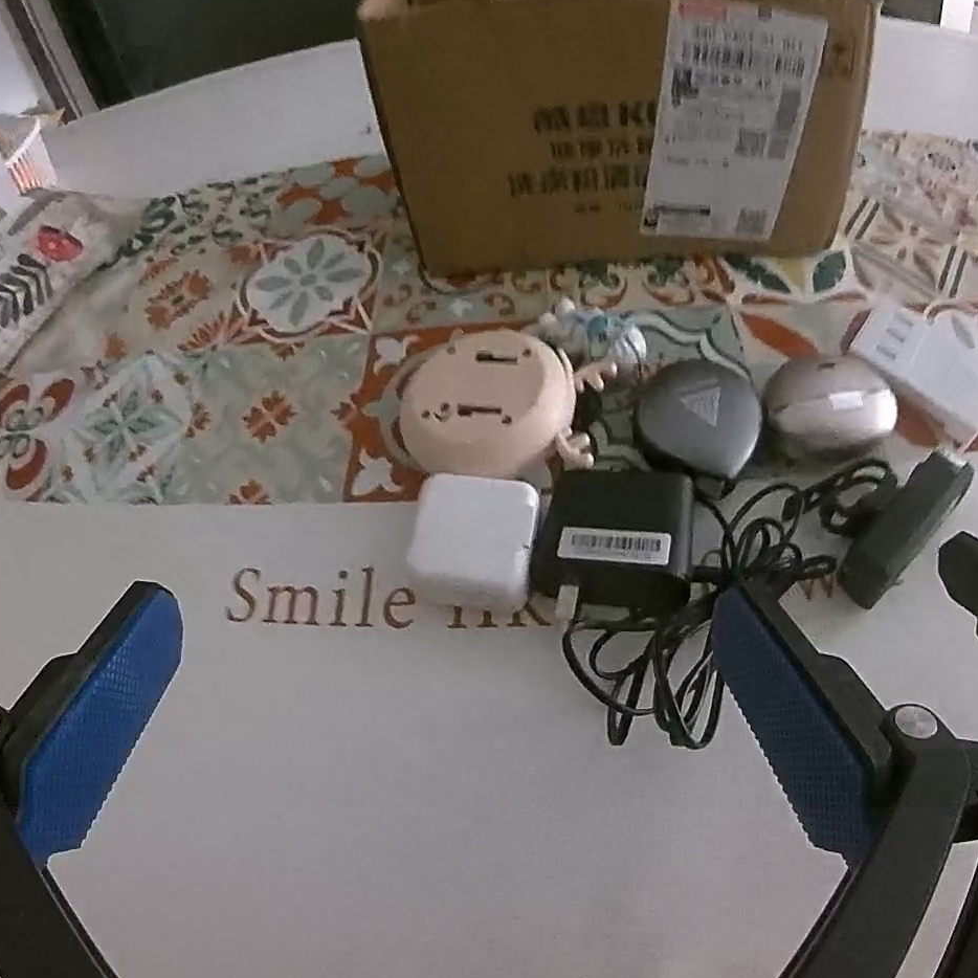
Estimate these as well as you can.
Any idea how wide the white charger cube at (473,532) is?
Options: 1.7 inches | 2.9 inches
1.7 inches
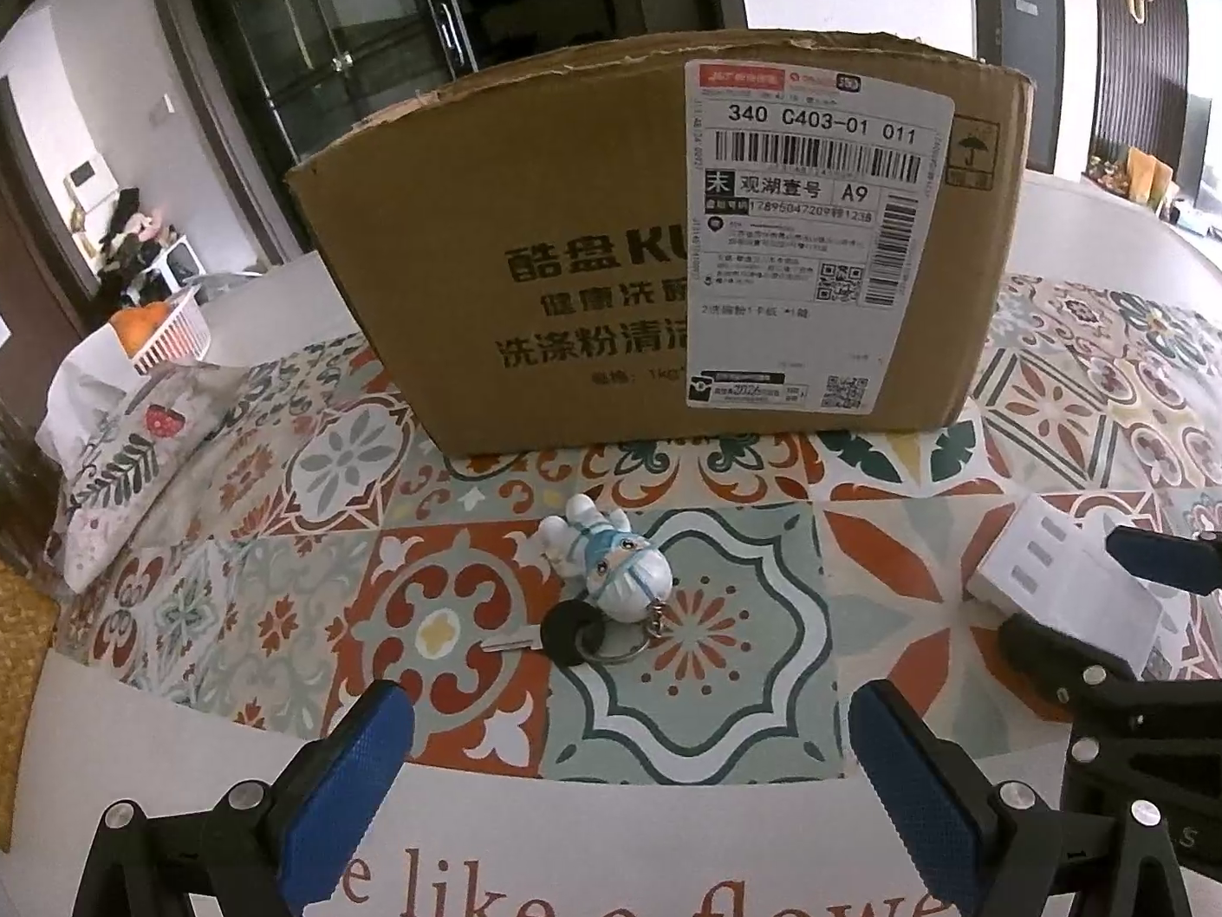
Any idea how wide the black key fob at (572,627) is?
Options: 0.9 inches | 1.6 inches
0.9 inches
